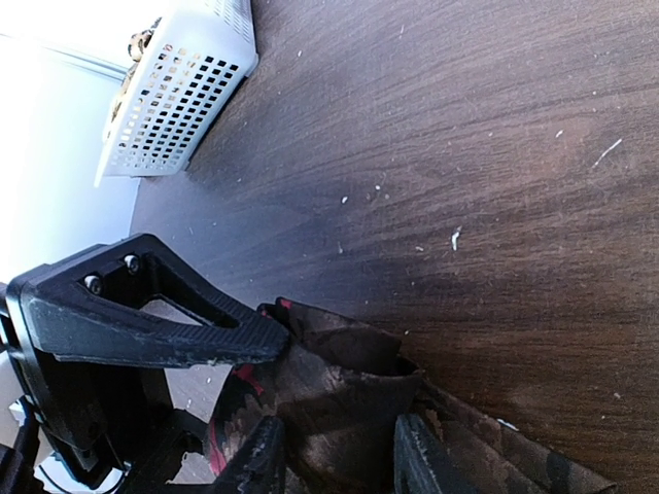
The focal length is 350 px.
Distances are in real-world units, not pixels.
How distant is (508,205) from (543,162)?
2.0 centimetres

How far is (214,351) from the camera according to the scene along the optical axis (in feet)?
0.295

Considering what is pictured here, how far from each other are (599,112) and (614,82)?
0.014 m

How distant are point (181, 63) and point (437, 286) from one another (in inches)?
11.04

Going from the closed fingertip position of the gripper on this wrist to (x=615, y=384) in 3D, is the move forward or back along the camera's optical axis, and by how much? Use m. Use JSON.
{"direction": "back", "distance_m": 0.019}

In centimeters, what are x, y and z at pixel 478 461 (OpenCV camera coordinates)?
(4.7, 7.1, 9.2)

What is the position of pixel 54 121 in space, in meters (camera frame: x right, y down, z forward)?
(-0.642, -0.282, 0.587)

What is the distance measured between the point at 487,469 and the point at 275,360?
0.077 meters

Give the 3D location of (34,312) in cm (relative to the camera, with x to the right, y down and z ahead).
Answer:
(-8.7, 2.0, 7.4)

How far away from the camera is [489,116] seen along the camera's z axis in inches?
4.80

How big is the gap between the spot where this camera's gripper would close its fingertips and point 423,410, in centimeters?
3.8

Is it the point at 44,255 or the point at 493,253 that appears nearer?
the point at 493,253

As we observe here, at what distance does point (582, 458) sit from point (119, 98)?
1.501 ft

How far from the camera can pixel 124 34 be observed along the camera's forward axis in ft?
1.856

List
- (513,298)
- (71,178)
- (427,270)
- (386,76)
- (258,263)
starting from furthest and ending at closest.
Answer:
(71,178), (258,263), (386,76), (427,270), (513,298)

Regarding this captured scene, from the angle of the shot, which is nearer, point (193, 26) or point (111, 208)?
point (193, 26)

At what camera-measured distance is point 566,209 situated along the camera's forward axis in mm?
95

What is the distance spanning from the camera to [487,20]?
0.127 metres

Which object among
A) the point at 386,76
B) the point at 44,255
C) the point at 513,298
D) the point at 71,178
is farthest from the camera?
the point at 71,178

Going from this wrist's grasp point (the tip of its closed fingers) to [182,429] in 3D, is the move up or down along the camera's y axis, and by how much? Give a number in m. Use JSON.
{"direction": "down", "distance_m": 0.038}

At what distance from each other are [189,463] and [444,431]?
0.876 feet

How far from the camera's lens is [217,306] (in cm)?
10.8

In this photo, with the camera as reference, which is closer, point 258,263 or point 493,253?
point 493,253

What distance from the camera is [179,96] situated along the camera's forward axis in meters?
0.292

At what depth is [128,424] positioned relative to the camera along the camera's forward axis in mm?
129

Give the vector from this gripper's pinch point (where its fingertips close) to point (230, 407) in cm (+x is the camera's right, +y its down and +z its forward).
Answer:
(-3.6, -0.1, 1.2)

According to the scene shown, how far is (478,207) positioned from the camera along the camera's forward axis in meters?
0.120
